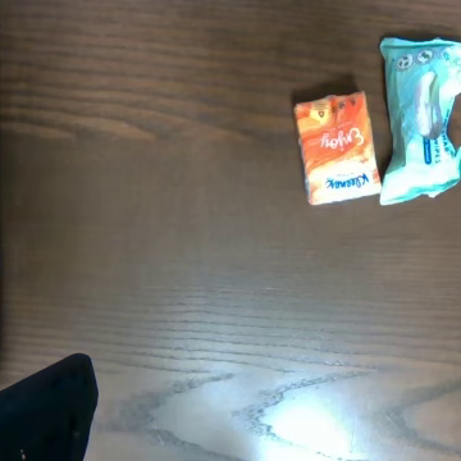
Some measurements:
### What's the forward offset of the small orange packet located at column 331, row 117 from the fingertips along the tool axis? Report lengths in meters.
About 0.230 meters.

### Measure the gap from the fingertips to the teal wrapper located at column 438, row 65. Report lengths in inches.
Looks like 10.2 inches.

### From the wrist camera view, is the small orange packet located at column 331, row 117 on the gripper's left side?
nope

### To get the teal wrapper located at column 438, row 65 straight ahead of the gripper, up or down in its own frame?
You'd move up.

